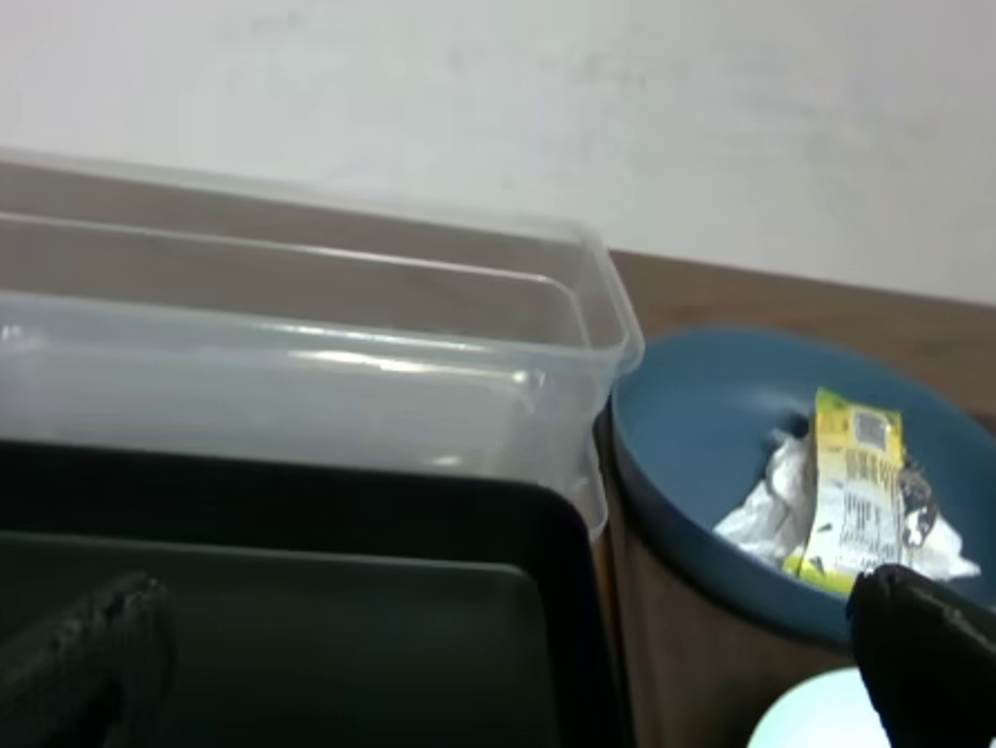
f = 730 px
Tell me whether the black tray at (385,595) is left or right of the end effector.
left

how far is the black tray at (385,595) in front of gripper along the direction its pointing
5.8 inches

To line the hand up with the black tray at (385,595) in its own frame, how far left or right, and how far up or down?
1.9 inches to the left, then 5.6 inches down

